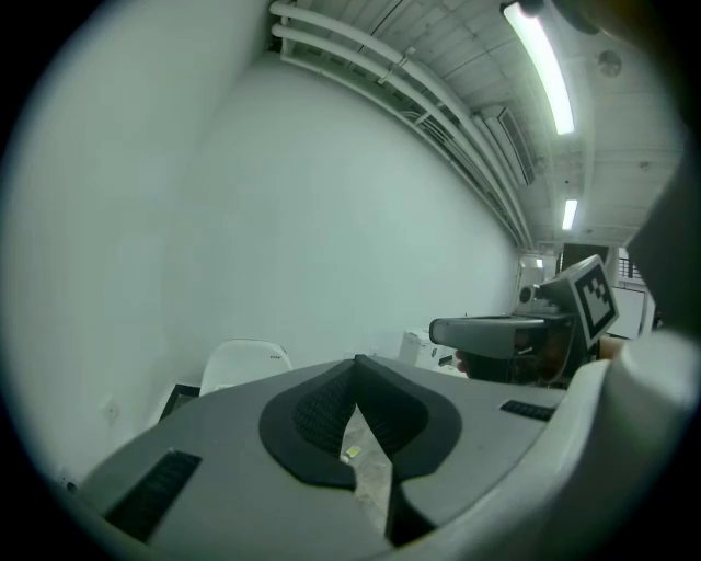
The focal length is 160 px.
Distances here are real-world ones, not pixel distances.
the spot at (x=482, y=294) → the spot at (x=323, y=292) length: 225.4 centimetres
measured depth of the spot at (x=276, y=276): 82.7 centimetres
depth to the spot at (x=482, y=294): 195.6 centimetres
the spot at (x=450, y=368)/the spot at (x=257, y=152) closer to camera: The spot at (x=257, y=152)
the spot at (x=257, y=152) / the spot at (x=450, y=368) distance: 171.9 centimetres
